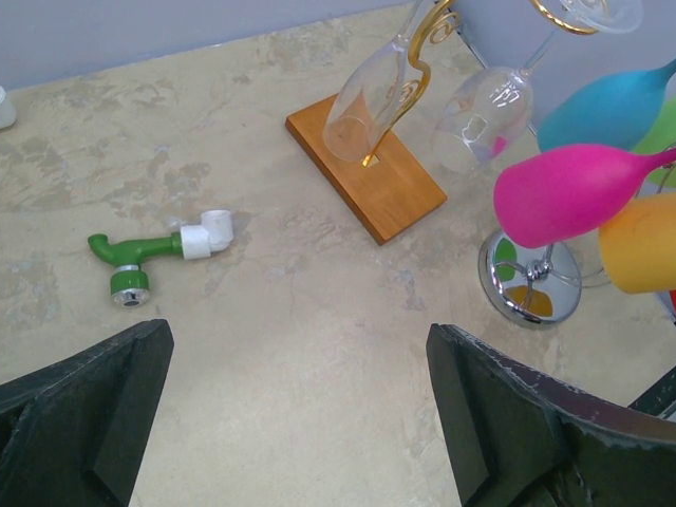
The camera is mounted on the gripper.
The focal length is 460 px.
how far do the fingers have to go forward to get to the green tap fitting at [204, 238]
approximately 265 millimeters
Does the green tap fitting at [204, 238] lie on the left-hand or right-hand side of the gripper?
left
